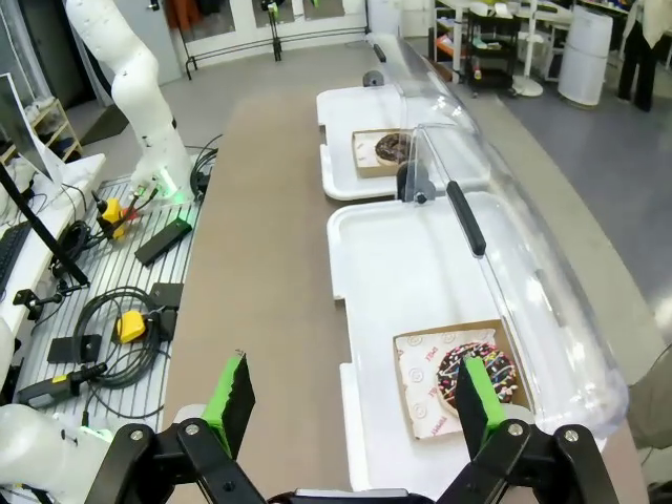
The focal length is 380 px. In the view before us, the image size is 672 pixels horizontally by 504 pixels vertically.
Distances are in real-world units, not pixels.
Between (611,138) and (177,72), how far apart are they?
13.702 ft

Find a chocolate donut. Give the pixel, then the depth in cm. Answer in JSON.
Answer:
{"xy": [392, 146], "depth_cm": 72.6}

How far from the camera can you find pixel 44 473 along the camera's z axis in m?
0.321

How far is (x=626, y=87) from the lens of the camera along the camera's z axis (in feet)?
8.879

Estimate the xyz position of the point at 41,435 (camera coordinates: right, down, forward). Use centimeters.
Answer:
(-37.1, 21.9, 33.7)

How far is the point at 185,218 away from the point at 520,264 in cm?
82.2

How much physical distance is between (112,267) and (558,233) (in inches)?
73.85

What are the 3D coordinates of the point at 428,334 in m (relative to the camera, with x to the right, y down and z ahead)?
(0.111, 0.089, 0.446)

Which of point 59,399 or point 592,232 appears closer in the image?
point 59,399

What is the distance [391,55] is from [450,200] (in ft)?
1.424

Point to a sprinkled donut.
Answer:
(449, 372)

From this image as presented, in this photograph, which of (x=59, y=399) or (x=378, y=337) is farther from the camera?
(x=59, y=399)

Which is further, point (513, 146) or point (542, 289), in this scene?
point (513, 146)

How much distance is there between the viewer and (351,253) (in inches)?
22.56

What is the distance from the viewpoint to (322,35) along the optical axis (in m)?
3.655

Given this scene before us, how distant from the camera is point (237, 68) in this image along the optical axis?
352.0 cm

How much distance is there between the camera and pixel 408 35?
3.597 m

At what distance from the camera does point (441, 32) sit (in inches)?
115.99

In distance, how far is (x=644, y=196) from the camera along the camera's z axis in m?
1.853
